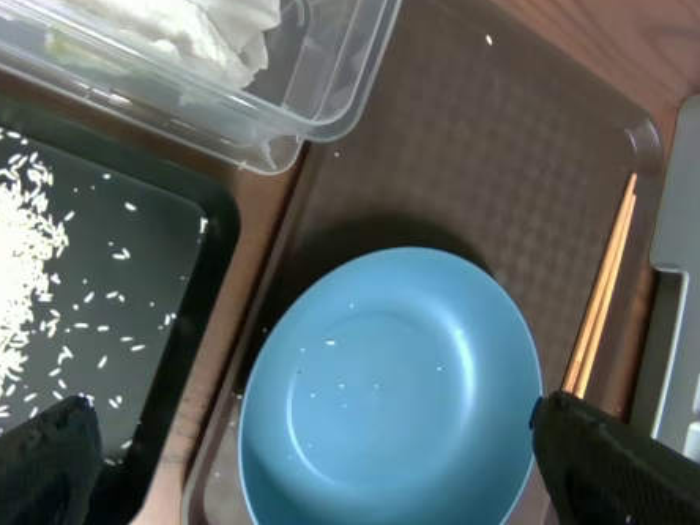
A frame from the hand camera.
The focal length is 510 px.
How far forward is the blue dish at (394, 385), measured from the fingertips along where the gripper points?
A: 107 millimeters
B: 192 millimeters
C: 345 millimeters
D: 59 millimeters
B

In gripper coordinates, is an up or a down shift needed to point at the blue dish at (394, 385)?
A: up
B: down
B

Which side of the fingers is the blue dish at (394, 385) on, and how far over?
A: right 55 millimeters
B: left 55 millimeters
A

